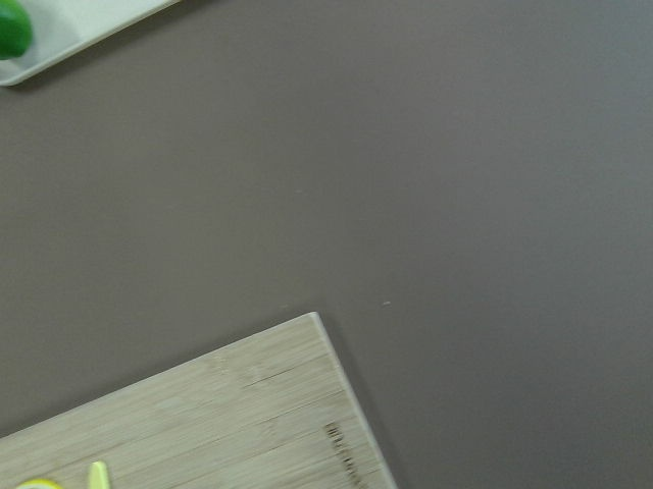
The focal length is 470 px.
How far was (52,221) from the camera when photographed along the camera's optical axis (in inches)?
15.44

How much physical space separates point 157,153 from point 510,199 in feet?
0.936

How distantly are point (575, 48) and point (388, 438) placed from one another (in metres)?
0.341

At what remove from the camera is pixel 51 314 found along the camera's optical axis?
39.2 cm

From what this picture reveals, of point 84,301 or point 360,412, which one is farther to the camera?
point 84,301

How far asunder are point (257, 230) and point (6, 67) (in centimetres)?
25.0

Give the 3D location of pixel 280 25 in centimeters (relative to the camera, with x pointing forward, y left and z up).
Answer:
(38.2, 3.8, 17.9)

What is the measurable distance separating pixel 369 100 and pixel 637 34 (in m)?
0.214

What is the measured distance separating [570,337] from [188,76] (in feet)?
1.210

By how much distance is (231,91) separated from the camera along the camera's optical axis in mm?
384

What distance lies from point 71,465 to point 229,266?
0.660 feet

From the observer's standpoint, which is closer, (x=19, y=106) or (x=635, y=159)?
(x=635, y=159)

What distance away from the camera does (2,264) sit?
1.294 feet

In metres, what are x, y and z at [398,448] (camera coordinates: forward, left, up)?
(0.376, -0.057, -0.160)

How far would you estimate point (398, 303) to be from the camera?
37.7cm

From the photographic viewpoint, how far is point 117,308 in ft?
1.276

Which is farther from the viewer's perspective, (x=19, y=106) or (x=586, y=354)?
(x=19, y=106)

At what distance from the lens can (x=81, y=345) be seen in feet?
1.281

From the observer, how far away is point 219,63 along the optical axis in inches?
15.15

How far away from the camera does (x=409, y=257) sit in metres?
0.376

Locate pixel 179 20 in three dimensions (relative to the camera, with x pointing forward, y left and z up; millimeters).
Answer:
(387, 121, 185)
